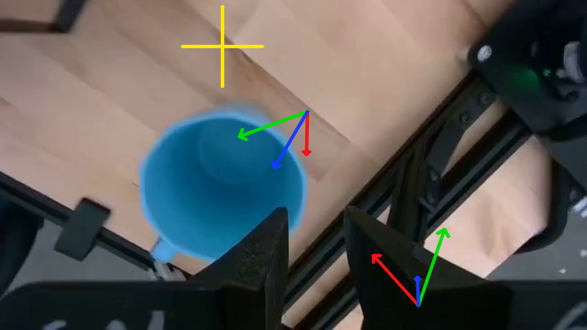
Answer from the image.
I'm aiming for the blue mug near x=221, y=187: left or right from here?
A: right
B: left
B: left
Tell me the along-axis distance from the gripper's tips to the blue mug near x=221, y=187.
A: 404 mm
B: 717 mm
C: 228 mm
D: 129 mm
D: 129 mm
